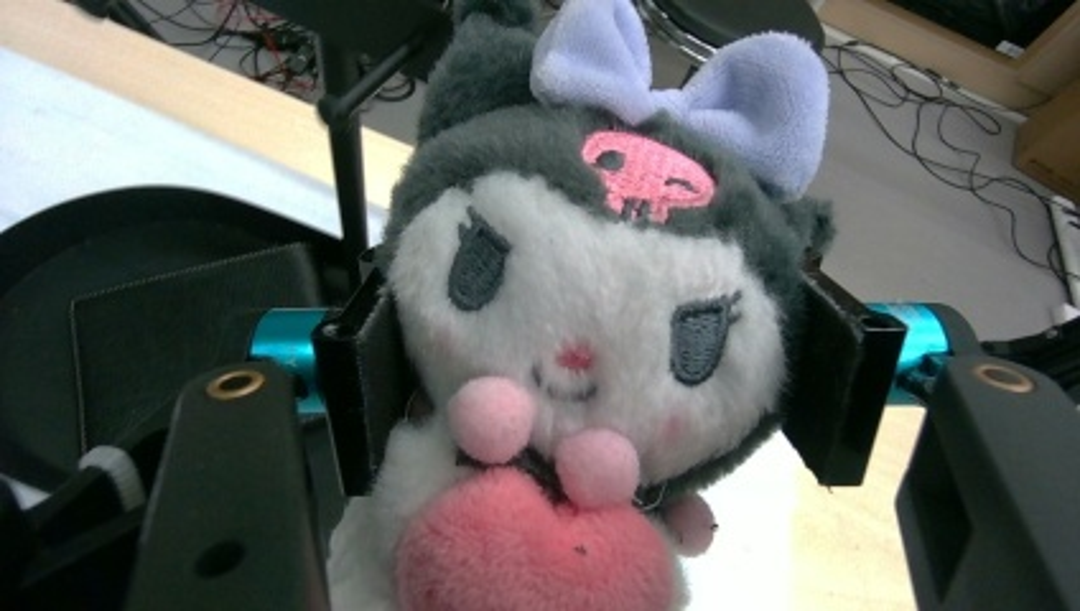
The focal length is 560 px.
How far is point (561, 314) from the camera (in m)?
0.076
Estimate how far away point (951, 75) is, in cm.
201.2
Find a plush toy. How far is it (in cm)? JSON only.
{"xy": [604, 227], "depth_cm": 7.7}
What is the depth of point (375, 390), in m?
0.080
